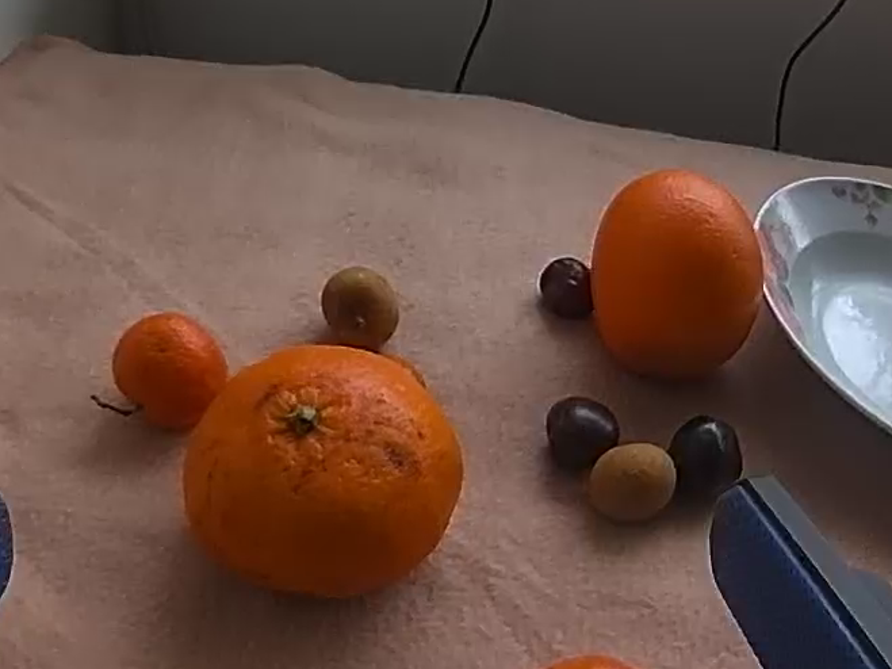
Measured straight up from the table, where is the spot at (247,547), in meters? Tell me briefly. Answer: Its height is 0.029 m.
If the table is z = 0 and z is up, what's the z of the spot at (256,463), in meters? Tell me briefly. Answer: Its height is 0.045 m.
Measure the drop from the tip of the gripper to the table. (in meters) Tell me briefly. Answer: I'd estimate 0.103 m.
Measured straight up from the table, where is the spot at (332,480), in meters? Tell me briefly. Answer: It's 0.046 m up.
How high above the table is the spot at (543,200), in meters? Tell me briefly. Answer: It's 0.000 m up.
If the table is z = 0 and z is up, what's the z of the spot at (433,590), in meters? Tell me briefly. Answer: It's 0.000 m up.
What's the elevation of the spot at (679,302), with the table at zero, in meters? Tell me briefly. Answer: It's 0.039 m up.
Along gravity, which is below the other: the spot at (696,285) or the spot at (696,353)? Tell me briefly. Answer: It's the spot at (696,353).
